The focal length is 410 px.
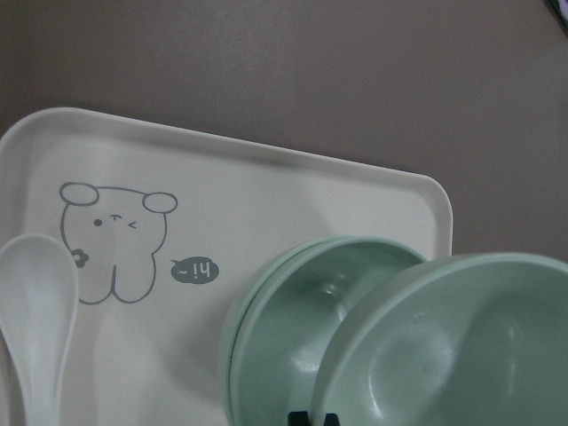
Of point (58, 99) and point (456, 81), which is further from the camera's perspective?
point (456, 81)

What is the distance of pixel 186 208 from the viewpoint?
0.800 ft

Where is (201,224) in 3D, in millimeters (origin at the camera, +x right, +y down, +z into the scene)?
(-49, 5, 248)

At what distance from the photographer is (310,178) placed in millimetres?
284

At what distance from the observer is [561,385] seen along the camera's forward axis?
0.188 m

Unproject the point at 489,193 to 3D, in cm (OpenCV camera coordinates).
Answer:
(18.7, -2.0, 37.7)

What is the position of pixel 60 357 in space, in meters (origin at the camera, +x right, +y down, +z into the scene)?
(-0.109, 0.069, 0.201)

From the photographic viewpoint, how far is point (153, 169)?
235 millimetres

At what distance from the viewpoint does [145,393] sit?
22.9cm

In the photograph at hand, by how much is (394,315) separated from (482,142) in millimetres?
250

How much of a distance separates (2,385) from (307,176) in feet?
0.671

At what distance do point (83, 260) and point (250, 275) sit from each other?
96 mm

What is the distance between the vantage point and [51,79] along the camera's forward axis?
0.213 meters

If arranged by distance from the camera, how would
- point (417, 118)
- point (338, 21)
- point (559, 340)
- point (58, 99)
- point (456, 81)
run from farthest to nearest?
point (456, 81)
point (417, 118)
point (338, 21)
point (58, 99)
point (559, 340)

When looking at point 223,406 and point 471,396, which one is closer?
point 471,396

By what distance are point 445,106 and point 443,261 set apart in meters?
0.219

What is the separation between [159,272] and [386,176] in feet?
0.583

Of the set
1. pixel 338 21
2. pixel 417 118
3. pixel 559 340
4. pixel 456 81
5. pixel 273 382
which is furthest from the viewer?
pixel 456 81

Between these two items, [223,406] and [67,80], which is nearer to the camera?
[67,80]

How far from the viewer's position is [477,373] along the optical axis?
201mm

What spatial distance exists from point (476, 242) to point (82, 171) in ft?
1.044

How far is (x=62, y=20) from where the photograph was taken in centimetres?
21.6

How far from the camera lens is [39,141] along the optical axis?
0.206 m
